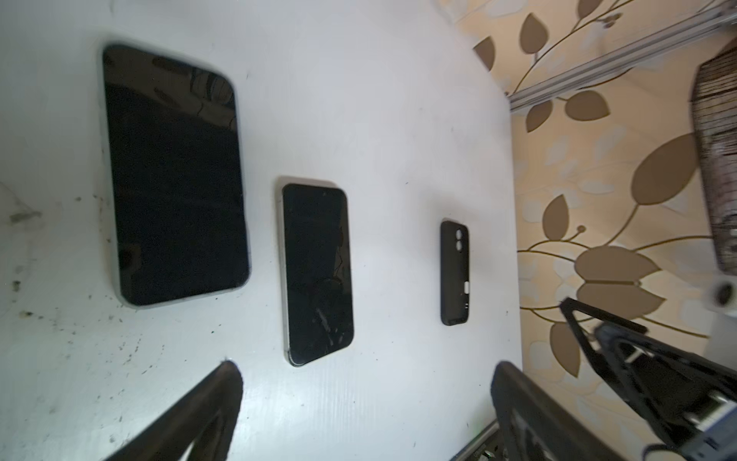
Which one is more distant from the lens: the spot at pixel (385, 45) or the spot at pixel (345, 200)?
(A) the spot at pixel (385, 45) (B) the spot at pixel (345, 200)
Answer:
(A) the spot at pixel (385, 45)
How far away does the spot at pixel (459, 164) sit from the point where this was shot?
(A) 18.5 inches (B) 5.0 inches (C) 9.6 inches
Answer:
(A) 18.5 inches
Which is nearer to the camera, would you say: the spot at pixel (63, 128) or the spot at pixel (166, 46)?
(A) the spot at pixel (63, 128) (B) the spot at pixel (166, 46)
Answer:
(A) the spot at pixel (63, 128)
